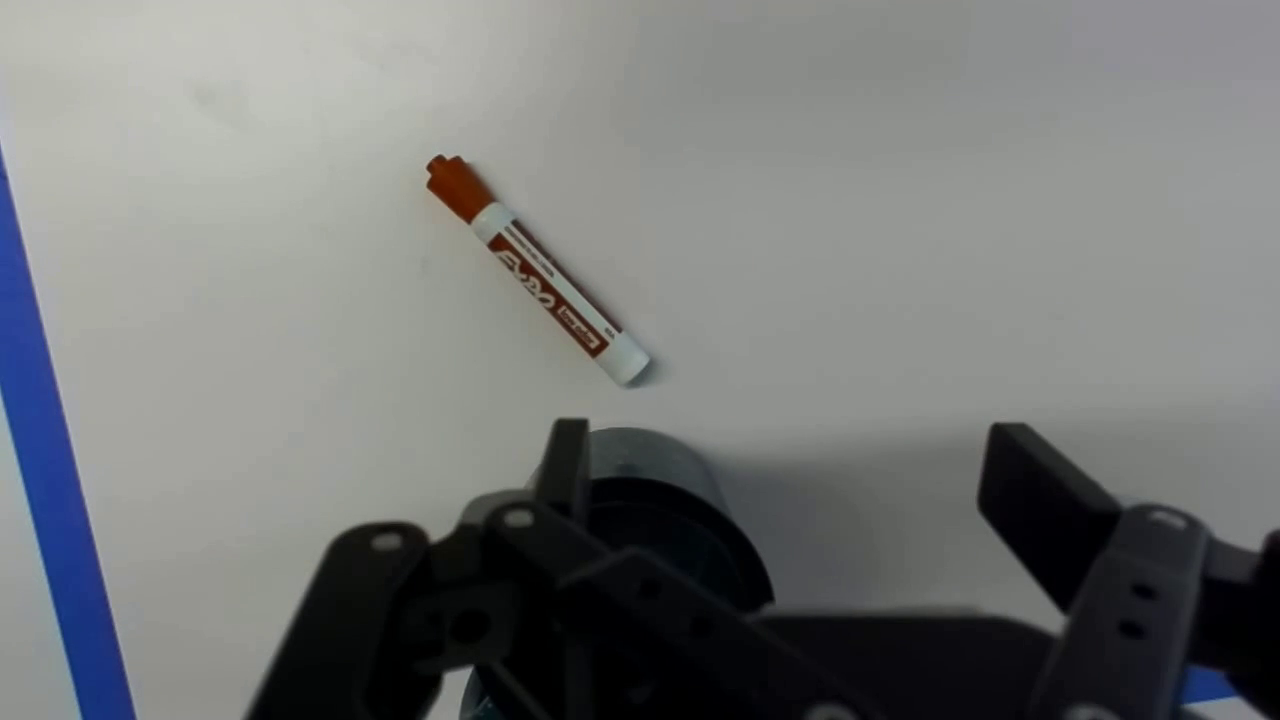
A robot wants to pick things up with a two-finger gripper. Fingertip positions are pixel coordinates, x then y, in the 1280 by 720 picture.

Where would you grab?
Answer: [[514, 299], [562, 241]]

